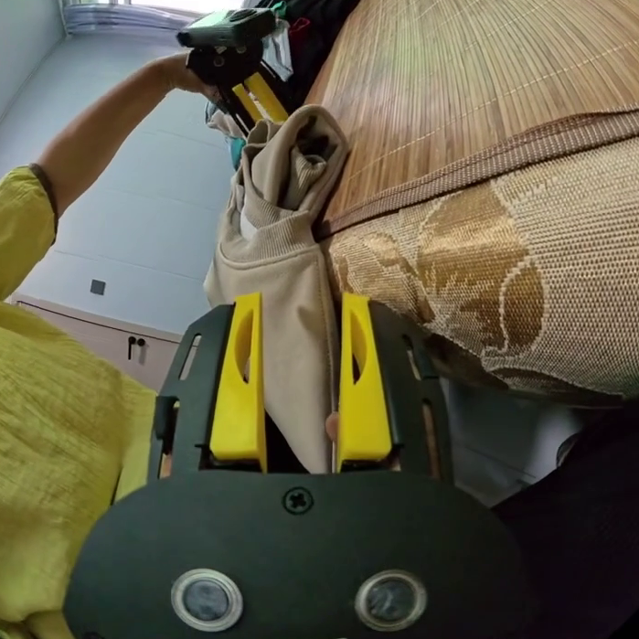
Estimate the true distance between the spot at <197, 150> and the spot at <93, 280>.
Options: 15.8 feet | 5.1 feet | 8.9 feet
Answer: 5.1 feet
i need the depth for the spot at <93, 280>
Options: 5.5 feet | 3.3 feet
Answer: 5.5 feet
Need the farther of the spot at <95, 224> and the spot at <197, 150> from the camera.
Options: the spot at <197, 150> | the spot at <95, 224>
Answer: the spot at <197, 150>
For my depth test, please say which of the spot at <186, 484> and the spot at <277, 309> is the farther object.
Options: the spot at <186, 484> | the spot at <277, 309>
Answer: the spot at <277, 309>
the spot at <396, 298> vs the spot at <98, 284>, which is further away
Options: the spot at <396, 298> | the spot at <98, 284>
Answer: the spot at <98, 284>
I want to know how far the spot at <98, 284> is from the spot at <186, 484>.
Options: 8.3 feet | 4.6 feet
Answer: 8.3 feet
